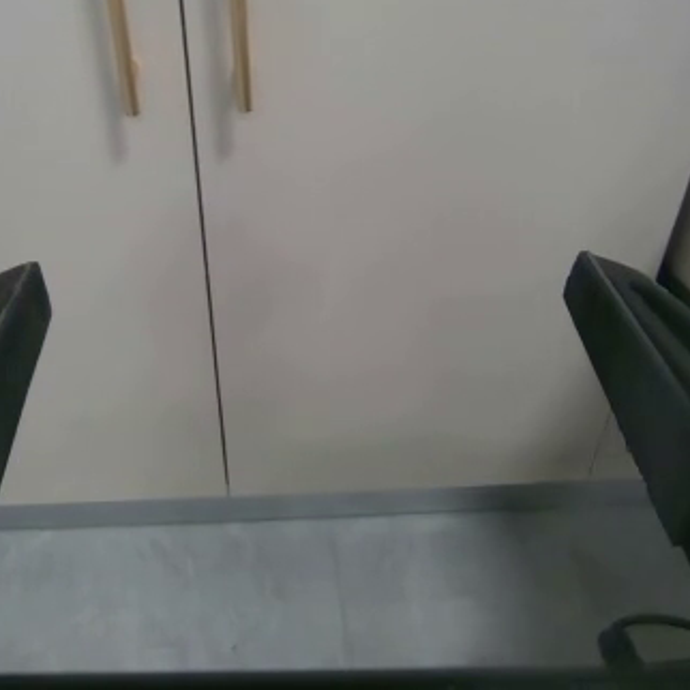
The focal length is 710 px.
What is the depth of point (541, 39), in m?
0.447
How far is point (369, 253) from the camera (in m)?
0.538
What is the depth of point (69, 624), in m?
0.689
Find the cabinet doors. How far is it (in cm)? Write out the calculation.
Position in the image: (433, 174)
Edges: (204, 205), (678, 205)
Size in pixels = 678 - 204 = 474 px
True size ≈ 35.3 cm
Distance = focal length * true size / size in pixels = 710 * 35.3 / 474 = 52.9 cm
